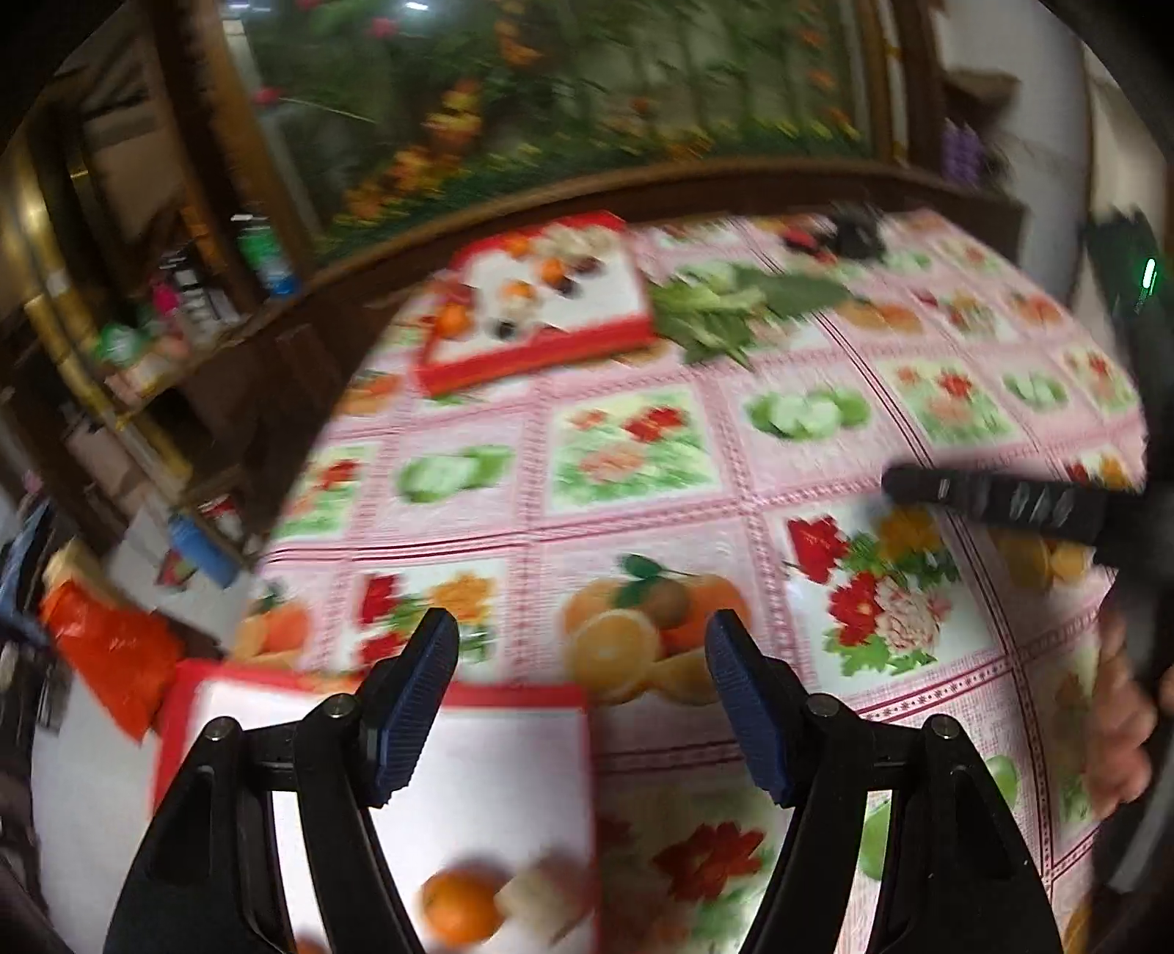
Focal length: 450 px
Given the red-rimmed white tray at <499, 793> and the brown round fruit at <666, 601>, the farther one from the lens is the brown round fruit.
Looking through the camera, the orange at <711, 594> is about 20 cm away.
